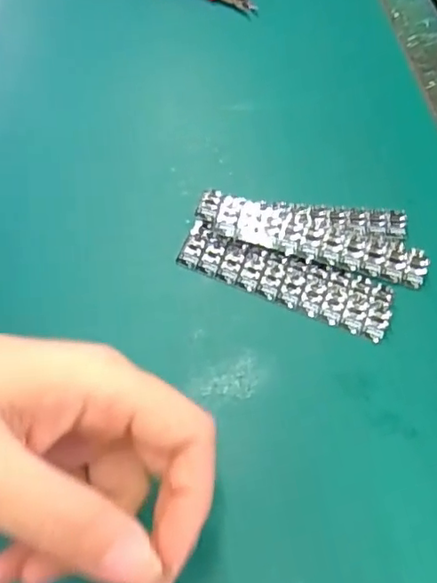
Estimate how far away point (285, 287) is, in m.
0.29
